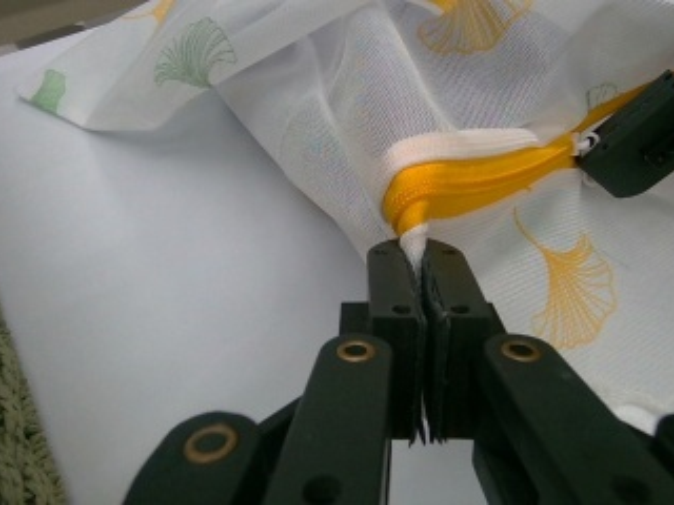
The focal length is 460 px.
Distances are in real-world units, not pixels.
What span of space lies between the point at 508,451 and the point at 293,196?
0.173m

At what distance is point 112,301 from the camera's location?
19.1cm

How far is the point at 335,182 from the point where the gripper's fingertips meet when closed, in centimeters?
6.4

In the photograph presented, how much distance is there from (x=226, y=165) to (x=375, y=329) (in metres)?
0.188

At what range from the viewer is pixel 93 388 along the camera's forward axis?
0.167 m

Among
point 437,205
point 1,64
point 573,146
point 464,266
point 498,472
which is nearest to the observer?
point 498,472

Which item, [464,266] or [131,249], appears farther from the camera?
[131,249]

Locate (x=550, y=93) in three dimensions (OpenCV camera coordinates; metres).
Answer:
(0.075, -0.056, 0.155)

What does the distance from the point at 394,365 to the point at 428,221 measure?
53 millimetres

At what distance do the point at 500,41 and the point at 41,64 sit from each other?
347 millimetres

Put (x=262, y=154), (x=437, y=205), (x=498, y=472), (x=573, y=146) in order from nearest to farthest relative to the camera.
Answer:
(x=498, y=472)
(x=437, y=205)
(x=573, y=146)
(x=262, y=154)

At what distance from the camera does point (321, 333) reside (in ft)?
0.553

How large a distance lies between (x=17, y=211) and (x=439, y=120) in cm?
22.0

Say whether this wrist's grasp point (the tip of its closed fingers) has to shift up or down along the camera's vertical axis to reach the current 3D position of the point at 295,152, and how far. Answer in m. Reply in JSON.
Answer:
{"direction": "up", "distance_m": 0.046}

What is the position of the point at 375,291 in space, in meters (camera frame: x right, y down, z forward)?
(0.008, 0.007, 0.086)

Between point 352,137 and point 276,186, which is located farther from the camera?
point 276,186

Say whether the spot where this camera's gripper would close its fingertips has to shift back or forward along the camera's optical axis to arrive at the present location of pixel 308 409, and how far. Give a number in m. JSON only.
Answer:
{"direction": "back", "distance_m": 0.053}

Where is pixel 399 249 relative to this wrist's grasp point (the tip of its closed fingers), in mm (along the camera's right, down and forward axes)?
(-2, -7, -5)

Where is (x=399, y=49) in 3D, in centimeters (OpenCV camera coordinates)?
(2.0, -6.6, 14.6)

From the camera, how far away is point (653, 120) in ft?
0.447

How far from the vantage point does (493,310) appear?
3.19 inches

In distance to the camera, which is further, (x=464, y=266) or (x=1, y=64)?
(x=1, y=64)

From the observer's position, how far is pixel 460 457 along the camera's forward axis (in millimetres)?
134

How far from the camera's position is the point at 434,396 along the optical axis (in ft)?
0.259

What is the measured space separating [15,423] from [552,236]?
18.6 centimetres

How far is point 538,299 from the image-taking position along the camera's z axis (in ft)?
0.517

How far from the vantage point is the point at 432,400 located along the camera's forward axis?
0.263 feet
